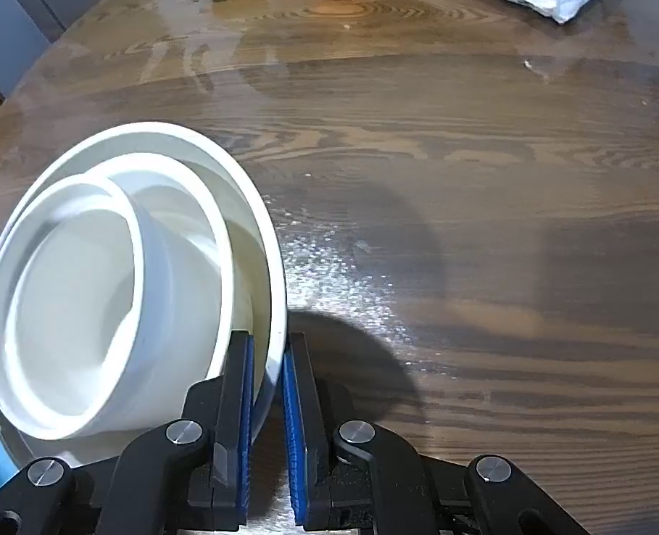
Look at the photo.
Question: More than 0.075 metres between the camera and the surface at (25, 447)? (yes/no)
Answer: yes

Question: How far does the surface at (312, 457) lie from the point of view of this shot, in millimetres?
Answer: roughly 79 millimetres

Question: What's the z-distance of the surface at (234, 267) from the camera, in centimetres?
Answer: roughly 12.0 centimetres

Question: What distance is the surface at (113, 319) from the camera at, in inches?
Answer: roughly 6.5 inches

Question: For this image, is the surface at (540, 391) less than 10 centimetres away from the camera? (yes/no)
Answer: no

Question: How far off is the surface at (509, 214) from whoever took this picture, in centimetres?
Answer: roughly 23.9 centimetres

